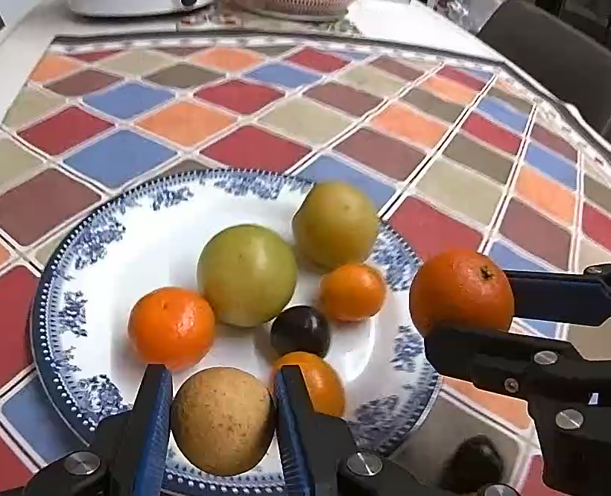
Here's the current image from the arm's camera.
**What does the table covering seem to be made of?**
Fabric or cloth

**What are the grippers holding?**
The bottom gripper has a tan speckled round fruit between its fingers, and the one on the right has an orange citrus fruit.

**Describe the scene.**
A white plate with a blue floral rim sits on a table with a colorful diamond-patterned cloth. Round fruits in green, orange and dark purple are on it, and black mechanical grippers reach in from the bottom and right. A dark chair and a few other items are visible in the background.

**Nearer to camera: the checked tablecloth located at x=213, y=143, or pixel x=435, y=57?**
I'd say the checked tablecloth located at x=213, y=143.

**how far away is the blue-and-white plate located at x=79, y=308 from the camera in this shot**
Around 210 mm.

